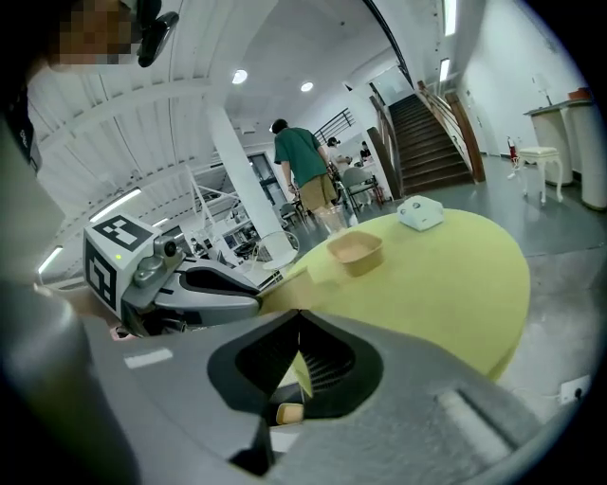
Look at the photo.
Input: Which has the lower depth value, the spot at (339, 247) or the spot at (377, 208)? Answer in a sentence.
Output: That's the spot at (339, 247).
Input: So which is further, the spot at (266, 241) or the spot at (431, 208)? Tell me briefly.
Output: Probably the spot at (266, 241).
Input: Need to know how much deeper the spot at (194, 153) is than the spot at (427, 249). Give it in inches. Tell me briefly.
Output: 82.1in farther.
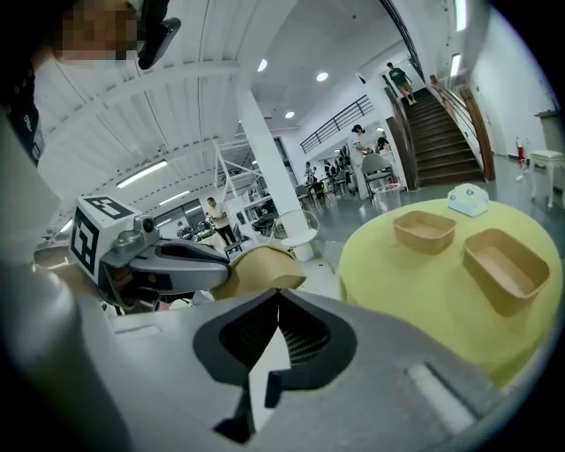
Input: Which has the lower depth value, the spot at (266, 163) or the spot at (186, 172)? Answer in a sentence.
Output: That's the spot at (266, 163).
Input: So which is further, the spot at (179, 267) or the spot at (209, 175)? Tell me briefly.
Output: Probably the spot at (209, 175).
